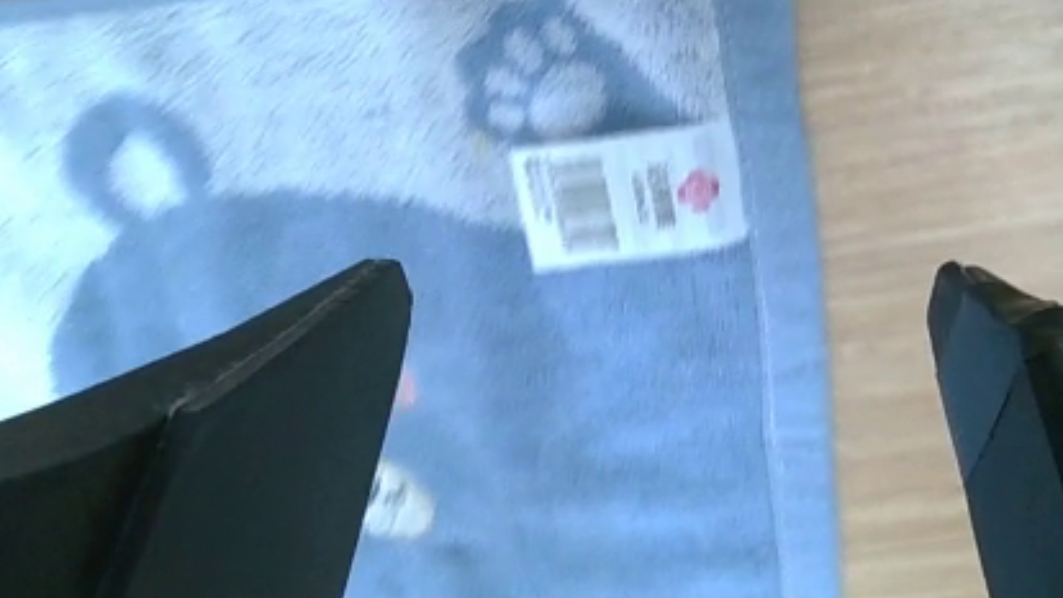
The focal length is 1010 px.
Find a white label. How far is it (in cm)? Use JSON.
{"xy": [640, 193], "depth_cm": 23.5}
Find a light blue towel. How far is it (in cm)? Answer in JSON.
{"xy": [109, 168], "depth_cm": 23.8}
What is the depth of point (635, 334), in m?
0.249
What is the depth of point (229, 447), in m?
0.093
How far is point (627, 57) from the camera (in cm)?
22.4
